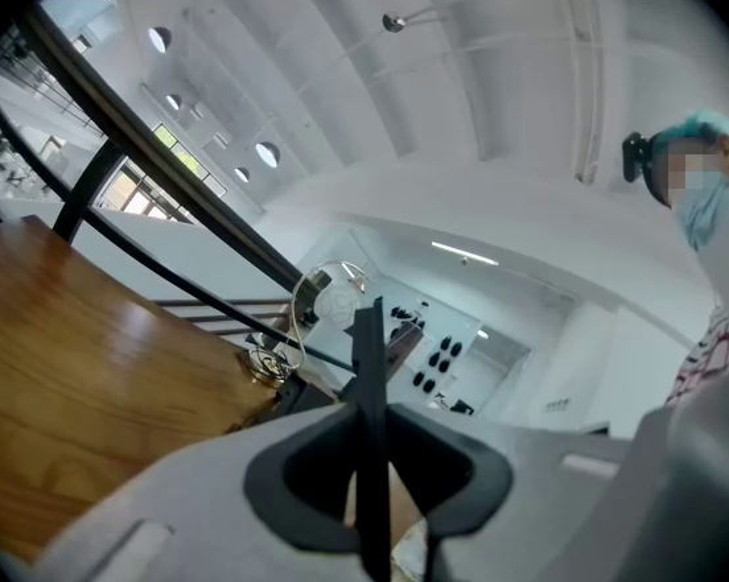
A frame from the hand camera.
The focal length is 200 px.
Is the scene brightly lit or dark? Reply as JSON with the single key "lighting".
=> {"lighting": "bright"}
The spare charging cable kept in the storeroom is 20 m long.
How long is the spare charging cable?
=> The spare charging cable is 20 m long.
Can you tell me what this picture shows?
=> It is a tilted wide-angle view from a gripper in a bright white room, with a wooden surface on the left, a masked person on the right, and a group of dark chairs in the background.
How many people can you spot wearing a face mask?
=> There is one person wearing a face mask.
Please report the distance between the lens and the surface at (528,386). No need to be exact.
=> 7 feet
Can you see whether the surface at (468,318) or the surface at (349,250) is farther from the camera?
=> The surface at (349,250)
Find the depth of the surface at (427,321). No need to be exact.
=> 12 feet
